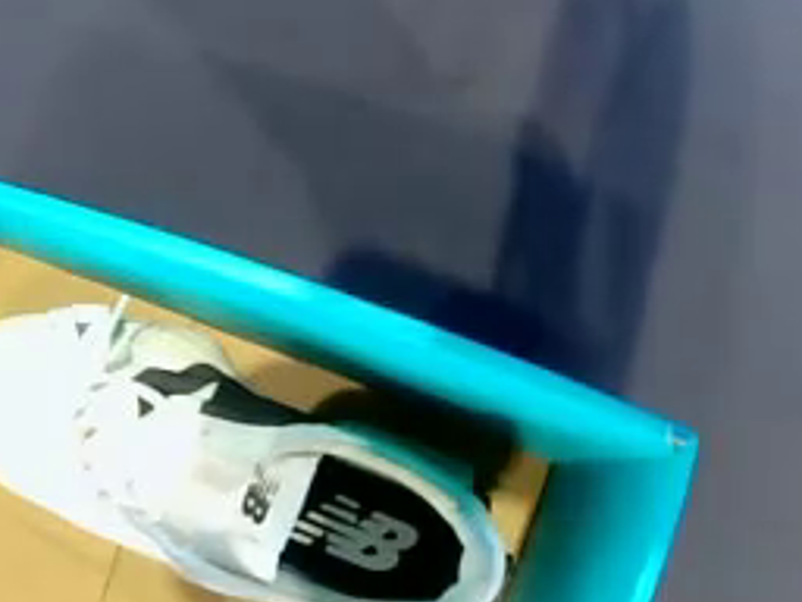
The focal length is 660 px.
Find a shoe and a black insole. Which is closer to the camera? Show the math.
Shoe: at (120, 424), depth ≈ 26.9 cm
Black insole: at (371, 540), depth ≈ 30.4 cm
Depths: 26.9 < 30.4
Closer: shoe
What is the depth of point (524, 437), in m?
0.311
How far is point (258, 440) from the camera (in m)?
0.257
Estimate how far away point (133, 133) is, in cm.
36.7
